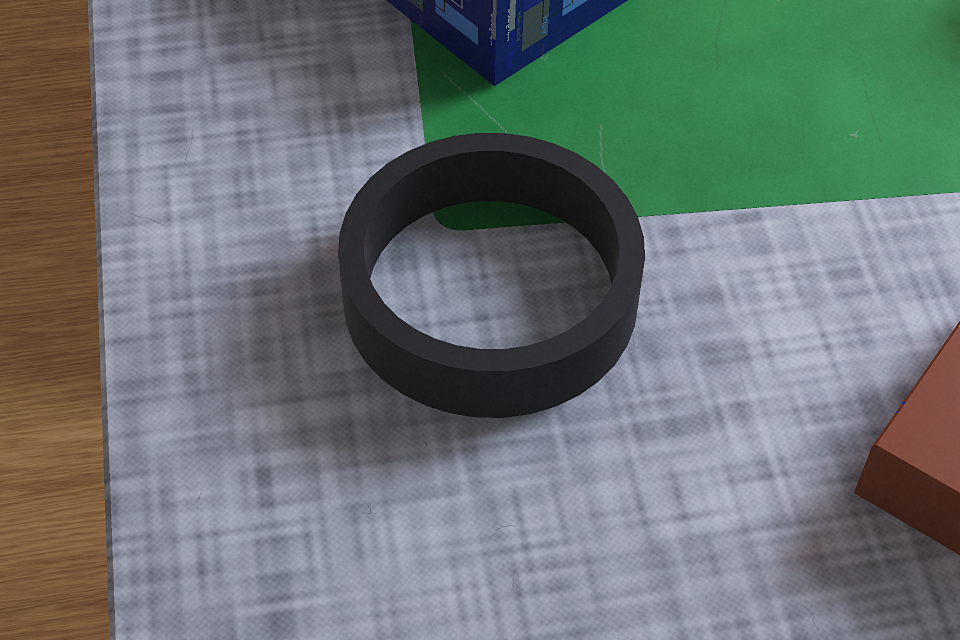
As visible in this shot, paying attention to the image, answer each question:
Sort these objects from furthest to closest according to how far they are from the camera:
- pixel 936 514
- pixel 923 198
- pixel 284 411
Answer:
pixel 923 198 > pixel 284 411 > pixel 936 514

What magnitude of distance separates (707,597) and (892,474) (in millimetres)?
61

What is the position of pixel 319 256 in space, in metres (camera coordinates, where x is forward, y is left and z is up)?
(0.504, 0.051, 0.020)

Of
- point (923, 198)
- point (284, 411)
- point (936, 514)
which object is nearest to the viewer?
point (936, 514)

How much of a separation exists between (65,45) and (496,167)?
1.480 meters

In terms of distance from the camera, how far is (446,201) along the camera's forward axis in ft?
1.686

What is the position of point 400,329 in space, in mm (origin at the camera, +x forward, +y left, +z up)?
(457, 23, -3)

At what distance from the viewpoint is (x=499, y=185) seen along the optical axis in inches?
20.15

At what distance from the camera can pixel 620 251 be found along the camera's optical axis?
475 millimetres

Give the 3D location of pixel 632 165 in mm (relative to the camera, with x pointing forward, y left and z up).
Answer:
(528, -50, 51)

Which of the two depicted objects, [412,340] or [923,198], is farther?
[923,198]

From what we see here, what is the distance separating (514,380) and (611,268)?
0.061m

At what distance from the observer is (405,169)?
49.4 cm

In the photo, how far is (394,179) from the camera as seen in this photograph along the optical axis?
0.491 metres

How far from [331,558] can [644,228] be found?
15.1 cm

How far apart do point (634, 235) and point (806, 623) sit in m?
0.125

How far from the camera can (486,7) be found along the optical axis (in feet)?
1.717

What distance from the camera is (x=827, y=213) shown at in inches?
20.34

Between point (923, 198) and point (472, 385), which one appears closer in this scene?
point (472, 385)

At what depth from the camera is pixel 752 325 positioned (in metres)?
0.490

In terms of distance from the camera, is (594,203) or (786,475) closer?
(786,475)

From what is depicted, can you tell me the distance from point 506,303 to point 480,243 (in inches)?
0.99

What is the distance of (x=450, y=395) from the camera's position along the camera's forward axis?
0.462 metres
